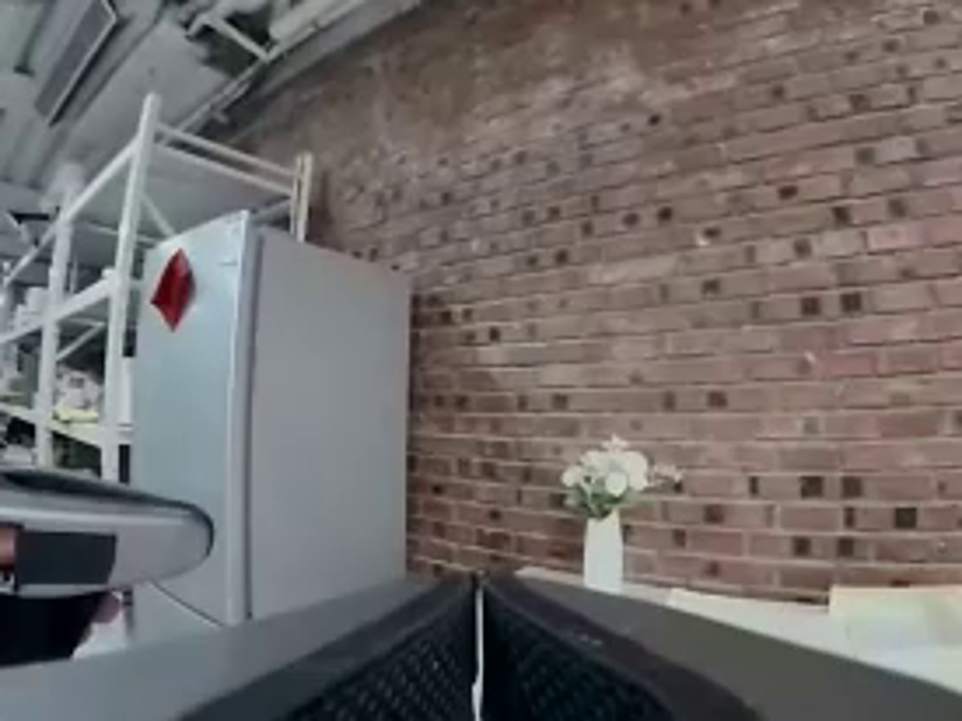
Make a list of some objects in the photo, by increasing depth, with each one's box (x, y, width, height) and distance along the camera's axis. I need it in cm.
white flower vase: [584, 514, 39, 81]; 93.5 cm
white refrigerator: [129, 214, 280, 430]; 100.0 cm

